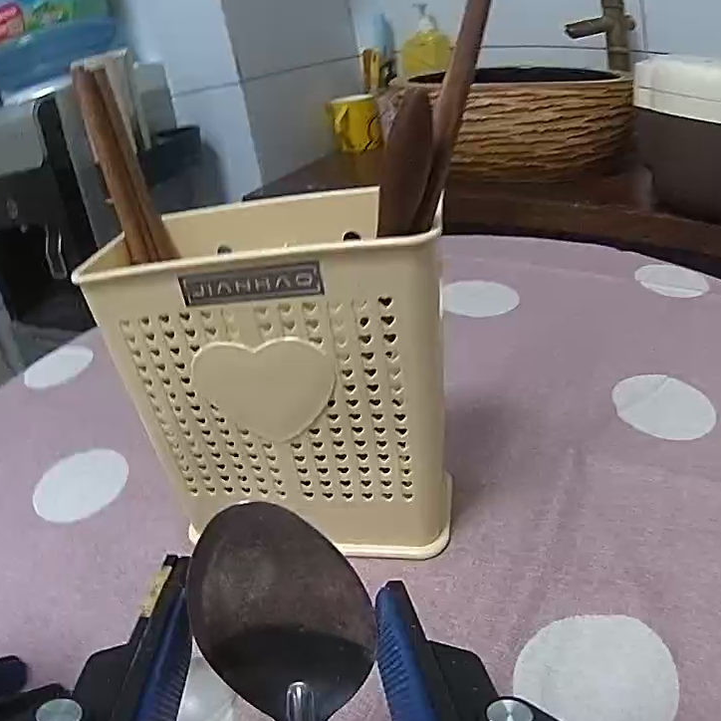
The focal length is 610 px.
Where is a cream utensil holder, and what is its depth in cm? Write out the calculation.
Position in the image: (279, 360)
Opposite edges: (123, 383), (442, 371)
Apparent span = √((442 - 123)² + (383 - 371)²) = 319 px
Physical span ≈ 13.0 cm
Depth = focal length · physical span / apparent span = 610 · 13.0 / 319 = 24.9 cm
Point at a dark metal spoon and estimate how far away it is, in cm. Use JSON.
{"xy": [284, 620], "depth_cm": 11.1}
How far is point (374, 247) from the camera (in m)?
0.188
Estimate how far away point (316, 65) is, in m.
0.990
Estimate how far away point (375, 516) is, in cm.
27.3
